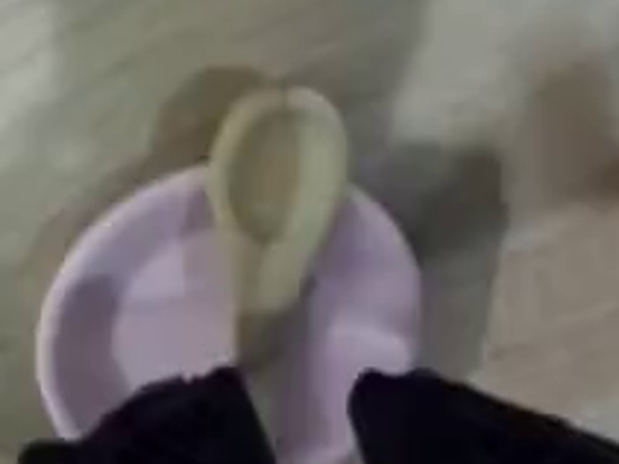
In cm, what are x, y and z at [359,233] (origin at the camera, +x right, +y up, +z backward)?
(0.9, 0.0, -21.8)

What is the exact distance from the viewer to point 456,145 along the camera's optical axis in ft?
0.752

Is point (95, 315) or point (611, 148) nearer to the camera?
point (95, 315)

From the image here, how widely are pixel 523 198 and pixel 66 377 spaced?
4.01 inches

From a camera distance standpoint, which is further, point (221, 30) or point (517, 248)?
point (517, 248)

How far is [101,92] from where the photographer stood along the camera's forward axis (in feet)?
0.661

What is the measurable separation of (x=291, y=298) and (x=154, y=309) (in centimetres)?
2.8

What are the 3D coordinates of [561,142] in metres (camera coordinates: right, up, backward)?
(0.049, 0.017, -0.236)

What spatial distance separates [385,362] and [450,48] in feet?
0.210

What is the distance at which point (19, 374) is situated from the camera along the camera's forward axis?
0.219 m

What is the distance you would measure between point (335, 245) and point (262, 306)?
2.0 centimetres

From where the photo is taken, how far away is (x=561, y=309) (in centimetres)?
25.4

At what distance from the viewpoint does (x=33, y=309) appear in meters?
0.215

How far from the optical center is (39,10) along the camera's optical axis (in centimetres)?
19.2

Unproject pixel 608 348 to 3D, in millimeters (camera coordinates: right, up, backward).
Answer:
(65, -27, -262)

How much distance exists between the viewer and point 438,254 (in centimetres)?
23.9

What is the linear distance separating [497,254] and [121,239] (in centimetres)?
8.4

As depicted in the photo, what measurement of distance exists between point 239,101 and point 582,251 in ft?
0.280

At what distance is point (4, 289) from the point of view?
0.692 ft

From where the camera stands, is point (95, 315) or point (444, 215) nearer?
point (95, 315)

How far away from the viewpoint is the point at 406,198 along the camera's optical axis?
23.1cm
